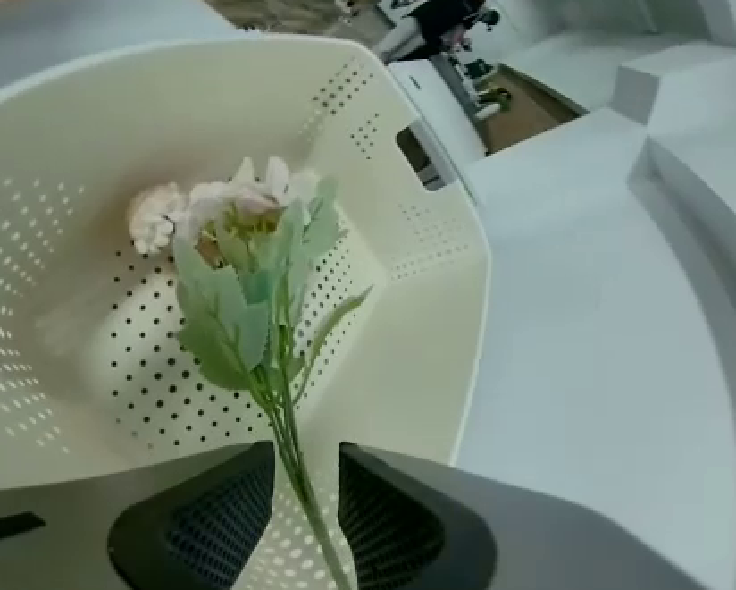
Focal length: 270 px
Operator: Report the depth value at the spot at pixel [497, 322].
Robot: 859 millimetres
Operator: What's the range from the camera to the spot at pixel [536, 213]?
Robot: 1095 millimetres
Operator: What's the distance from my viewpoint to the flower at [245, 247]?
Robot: 119 millimetres
